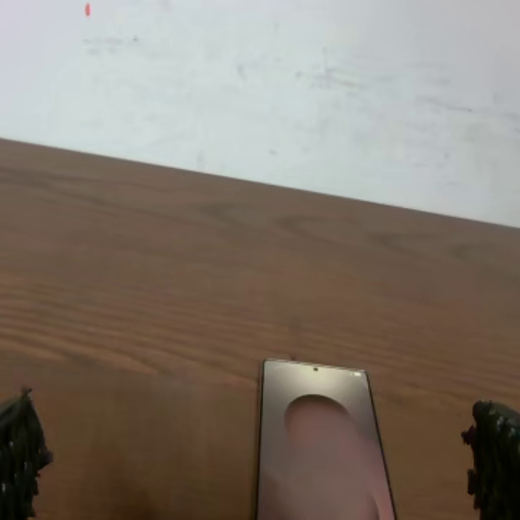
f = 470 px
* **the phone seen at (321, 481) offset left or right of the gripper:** 1.2 inches right.
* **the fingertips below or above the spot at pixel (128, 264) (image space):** Below.
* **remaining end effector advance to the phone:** 4.6 inches.
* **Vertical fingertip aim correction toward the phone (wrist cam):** Down.
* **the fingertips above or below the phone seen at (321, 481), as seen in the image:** Above.
